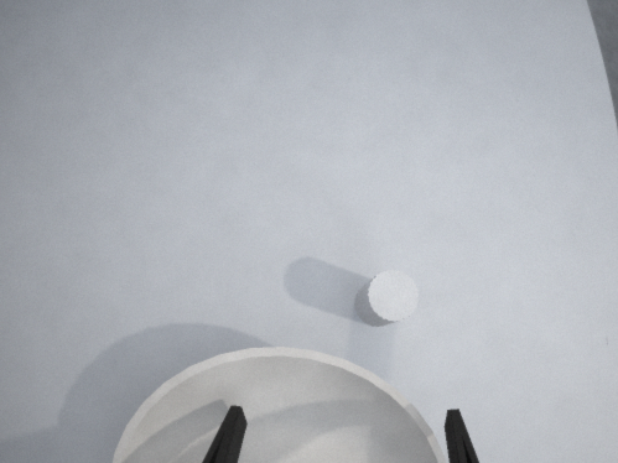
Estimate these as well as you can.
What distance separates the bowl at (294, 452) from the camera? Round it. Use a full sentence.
The camera sees the bowl at (294, 452) at a depth of 15 centimetres.
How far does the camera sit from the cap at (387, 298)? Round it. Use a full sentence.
The range from the camera to the cap at (387, 298) is 15 centimetres.
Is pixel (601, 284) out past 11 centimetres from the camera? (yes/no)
yes
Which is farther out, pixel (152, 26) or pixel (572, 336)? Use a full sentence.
Comparing pixel (572, 336) and pixel (152, 26), the more distant object is pixel (152, 26).
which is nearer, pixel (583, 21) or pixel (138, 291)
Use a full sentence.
From the camera's viewpoint, the closer of pixel (583, 21) and pixel (138, 291) is pixel (138, 291).
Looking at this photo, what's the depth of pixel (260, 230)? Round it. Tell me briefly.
The camera's distance to pixel (260, 230) comes out to 17 centimetres.
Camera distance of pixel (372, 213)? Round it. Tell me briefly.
Looking through the camera, pixel (372, 213) is about 18 centimetres away.
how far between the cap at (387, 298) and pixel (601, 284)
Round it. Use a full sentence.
The straight-line distance between the cap at (387, 298) and pixel (601, 284) is 13 centimetres.
